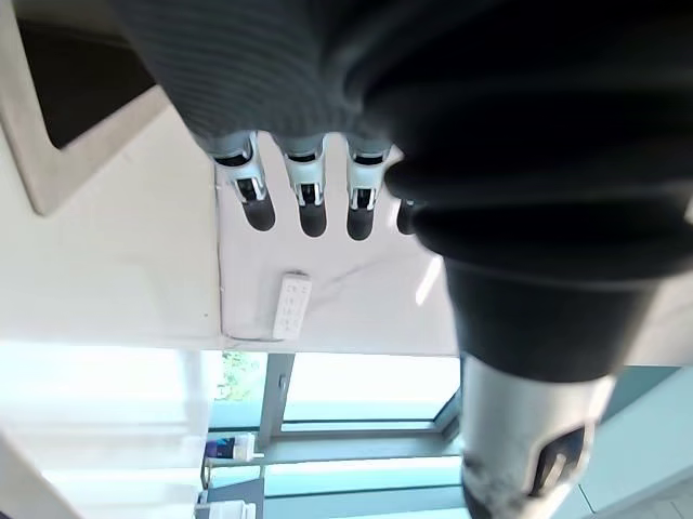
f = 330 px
Can you estimate how far the point at 297,115 is from the point at 562,458 in mm? No need to be exact.
89 millimeters
depth of the point at 14,168
I need it in mm. No need to be exact.
157 millimeters
Estimate the distance that separates the point at 53,311 and the point at 495,353. I need it in mm. No need to be exact.
260 millimeters
Report the depth value at the point at 299,174. I need it in mm. No need to be exact.
160 millimeters
Depth of the point at 439,227 from the viewer in mm? No need to be exact.
61 millimeters
Distance of the point at 53,311 from the lens in mm? No need to be exact.
204 millimeters
Estimate how far from the lens the point at 562,458 is. I need it in mm. No need to be exact.
63 millimeters
Kindly provide the distance between the point at 299,174 and the point at 439,227. I need it in mm. No need to be exact.
114 millimeters
